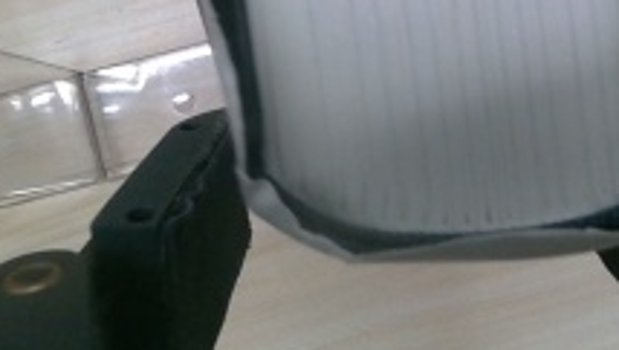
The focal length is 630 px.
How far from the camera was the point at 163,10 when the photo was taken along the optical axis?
10.37 inches

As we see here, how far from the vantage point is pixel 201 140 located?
0.304ft

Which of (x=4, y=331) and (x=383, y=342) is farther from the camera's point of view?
(x=383, y=342)

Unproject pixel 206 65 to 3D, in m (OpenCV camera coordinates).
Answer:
(-0.043, -0.046, 0.265)

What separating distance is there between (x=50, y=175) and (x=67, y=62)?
0.156 ft

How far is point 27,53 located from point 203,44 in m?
0.073

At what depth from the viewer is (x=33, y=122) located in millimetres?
271

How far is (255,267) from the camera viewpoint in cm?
27.4

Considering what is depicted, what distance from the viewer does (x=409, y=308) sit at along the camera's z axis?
27.3 cm

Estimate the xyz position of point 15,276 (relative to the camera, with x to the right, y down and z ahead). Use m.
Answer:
(-0.031, 0.010, 0.070)

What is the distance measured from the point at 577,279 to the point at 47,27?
0.249 metres

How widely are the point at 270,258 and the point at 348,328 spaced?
0.147 feet

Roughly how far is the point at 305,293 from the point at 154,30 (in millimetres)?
128

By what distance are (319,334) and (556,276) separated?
0.105m

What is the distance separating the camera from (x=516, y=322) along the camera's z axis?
271mm

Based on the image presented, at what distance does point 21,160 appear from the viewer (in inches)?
10.73

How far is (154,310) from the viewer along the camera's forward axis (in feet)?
0.242

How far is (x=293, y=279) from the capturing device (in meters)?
0.274

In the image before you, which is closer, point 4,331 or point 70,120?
point 4,331

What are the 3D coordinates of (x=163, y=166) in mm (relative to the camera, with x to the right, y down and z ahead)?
(-19, -1, 85)

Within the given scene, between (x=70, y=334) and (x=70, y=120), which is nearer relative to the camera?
(x=70, y=334)
